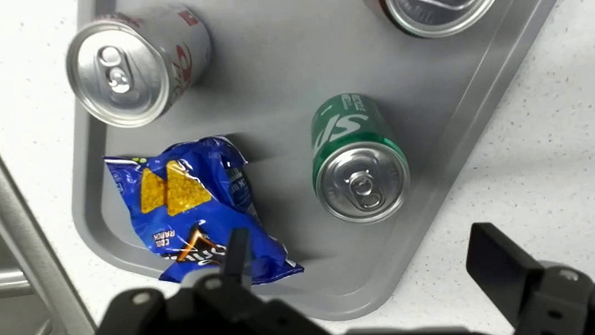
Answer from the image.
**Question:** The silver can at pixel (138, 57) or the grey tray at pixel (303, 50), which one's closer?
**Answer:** The silver can is closer.

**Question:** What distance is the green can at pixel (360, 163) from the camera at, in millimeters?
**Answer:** About 224mm.

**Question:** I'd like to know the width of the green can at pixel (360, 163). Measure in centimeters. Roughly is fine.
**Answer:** Maybe 5cm.

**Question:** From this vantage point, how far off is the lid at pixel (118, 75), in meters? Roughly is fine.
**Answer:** I'd say 0.21m.

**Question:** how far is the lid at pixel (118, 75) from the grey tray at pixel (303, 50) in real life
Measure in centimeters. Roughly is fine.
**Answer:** Straight line: 14cm.

